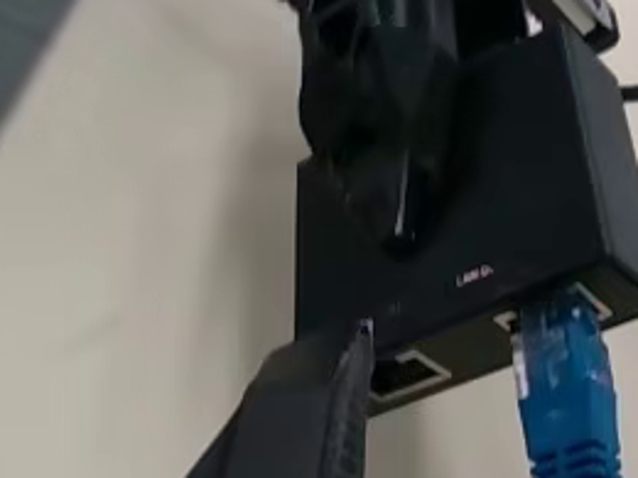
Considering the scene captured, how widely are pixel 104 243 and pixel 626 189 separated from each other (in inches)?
6.27

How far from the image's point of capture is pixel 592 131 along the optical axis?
14.4cm

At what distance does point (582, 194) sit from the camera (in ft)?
0.450

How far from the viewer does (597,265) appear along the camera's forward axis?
132 mm

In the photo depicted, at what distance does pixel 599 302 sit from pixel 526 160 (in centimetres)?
2.4

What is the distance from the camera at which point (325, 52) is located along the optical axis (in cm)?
16.0

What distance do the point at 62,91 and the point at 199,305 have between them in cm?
8.6

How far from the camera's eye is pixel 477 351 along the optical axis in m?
0.148

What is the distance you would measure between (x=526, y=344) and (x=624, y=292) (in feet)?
0.055

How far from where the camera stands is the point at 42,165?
27.9 cm

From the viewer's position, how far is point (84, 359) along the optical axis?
240 millimetres

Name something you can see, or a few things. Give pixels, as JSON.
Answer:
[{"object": "blue Ethernet cable", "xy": [575, 459]}]

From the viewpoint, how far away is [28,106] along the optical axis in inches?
11.51

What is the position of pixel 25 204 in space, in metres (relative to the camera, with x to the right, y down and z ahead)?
(-0.077, -0.009, 0.268)

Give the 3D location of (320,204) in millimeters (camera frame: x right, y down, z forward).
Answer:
(1, -6, 169)
